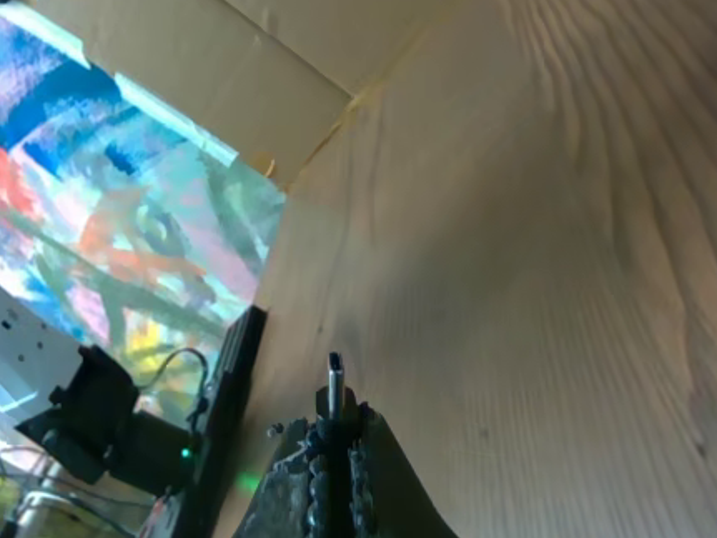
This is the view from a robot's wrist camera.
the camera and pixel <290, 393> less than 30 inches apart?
yes

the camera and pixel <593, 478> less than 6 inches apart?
no

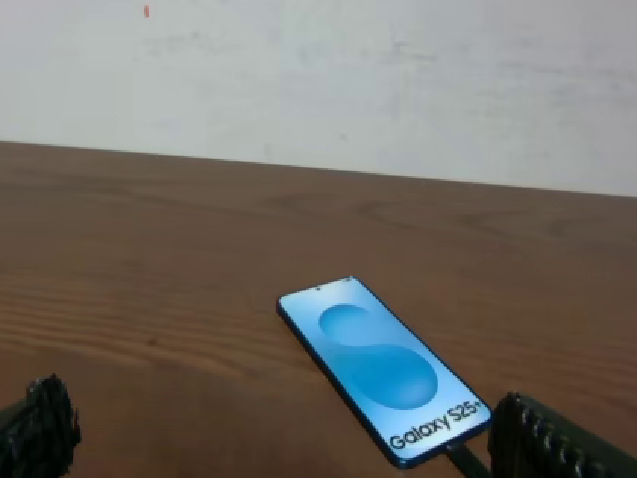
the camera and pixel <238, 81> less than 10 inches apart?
no

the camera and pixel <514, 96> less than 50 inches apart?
yes

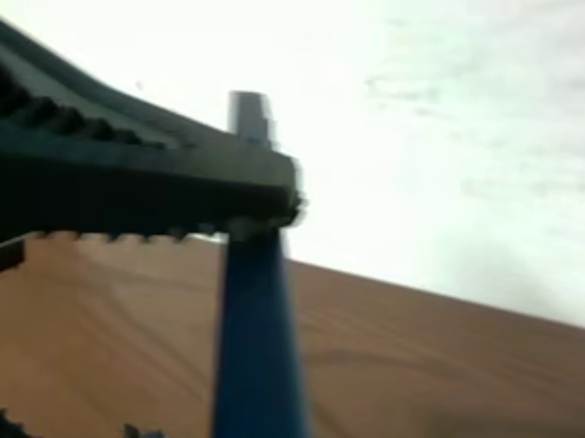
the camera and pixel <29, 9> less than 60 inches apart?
yes

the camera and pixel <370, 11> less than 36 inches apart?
yes

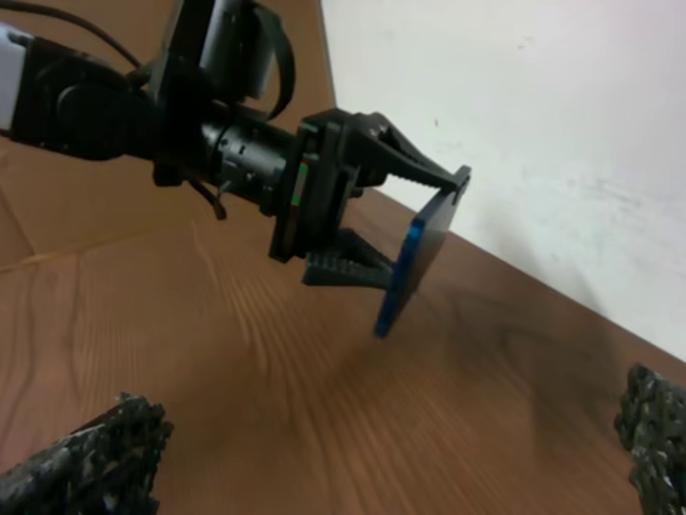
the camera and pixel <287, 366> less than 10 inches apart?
no

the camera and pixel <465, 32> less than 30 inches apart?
yes

